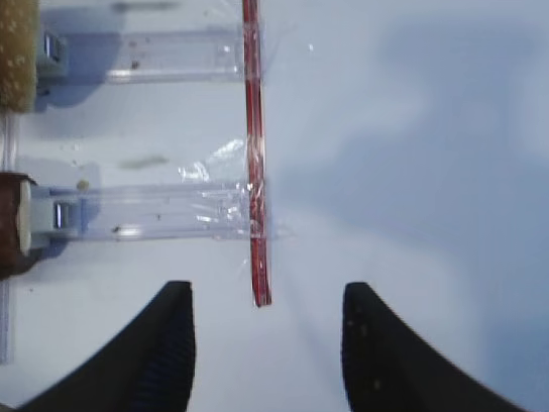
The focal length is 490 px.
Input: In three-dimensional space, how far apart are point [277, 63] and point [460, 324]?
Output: 21.1 centimetres.
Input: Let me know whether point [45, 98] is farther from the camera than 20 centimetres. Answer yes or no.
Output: Yes.
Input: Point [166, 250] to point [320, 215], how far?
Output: 10.4 centimetres.
